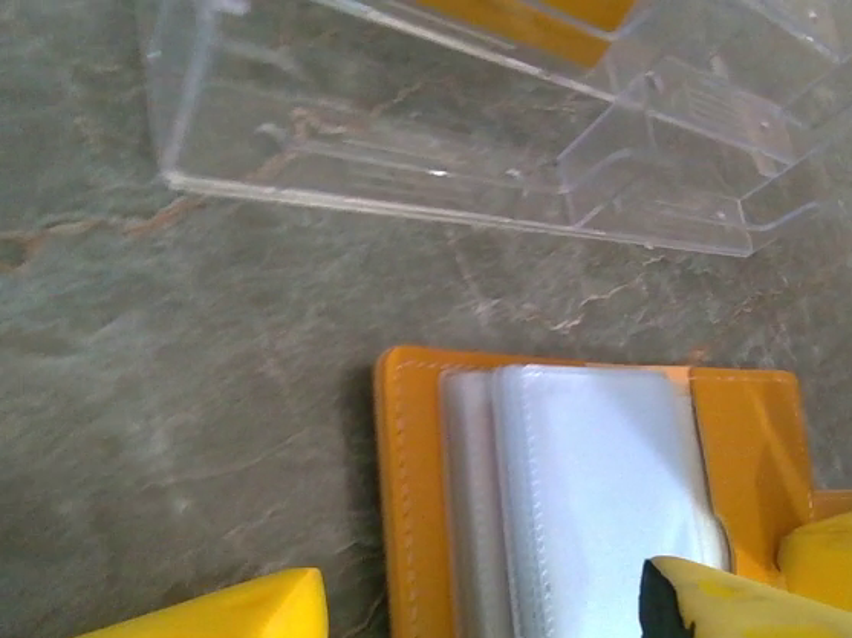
Query: What distance along the pointing axis separates the jaws from the card holder located at [597, 444], in inches? Tell me briefly.
Result: Roughly 1.5 inches ahead of the tips.
Query: Which way should I jog the tool to line it up with the card holder located at [597, 444], left or right? Tell me briefly.
Result: It's right for the card holder located at [597, 444].
